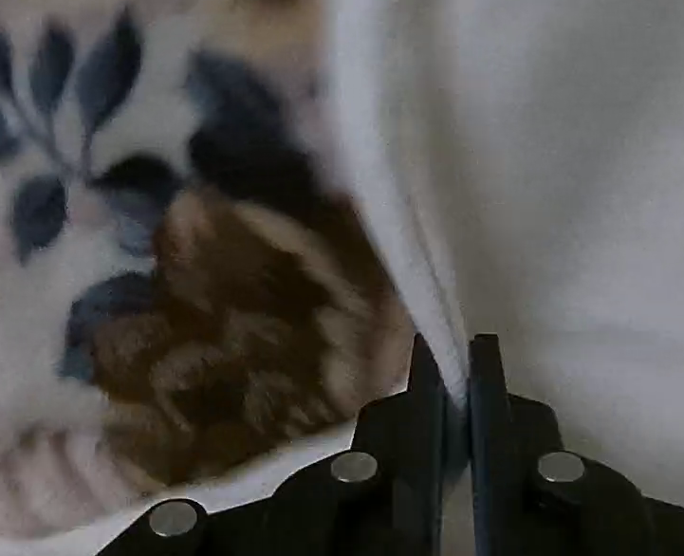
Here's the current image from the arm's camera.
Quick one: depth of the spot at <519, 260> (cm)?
The camera is 12.0 cm from the spot at <519, 260>.
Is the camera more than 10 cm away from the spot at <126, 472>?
yep
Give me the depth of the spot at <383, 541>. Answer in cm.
Maybe 7.6 cm.
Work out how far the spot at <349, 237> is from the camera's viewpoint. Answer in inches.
It's roughly 5.3 in from the lens.
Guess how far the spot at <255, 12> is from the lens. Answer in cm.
I'd estimate 13.7 cm.
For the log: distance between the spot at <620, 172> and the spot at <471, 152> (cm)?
I get 3.4 cm.
